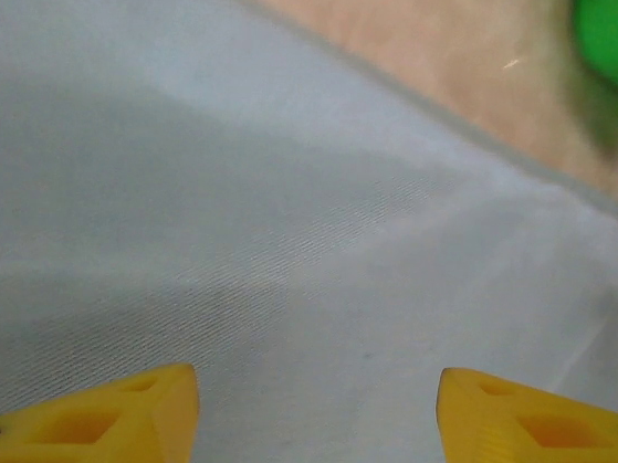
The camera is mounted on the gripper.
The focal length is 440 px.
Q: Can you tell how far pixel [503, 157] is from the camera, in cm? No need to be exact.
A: 26
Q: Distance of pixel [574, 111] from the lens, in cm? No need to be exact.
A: 33
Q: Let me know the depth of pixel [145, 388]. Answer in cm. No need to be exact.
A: 8
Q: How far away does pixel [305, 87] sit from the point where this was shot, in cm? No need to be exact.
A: 17
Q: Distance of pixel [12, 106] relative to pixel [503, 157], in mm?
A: 248
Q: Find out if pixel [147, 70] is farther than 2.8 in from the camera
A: yep
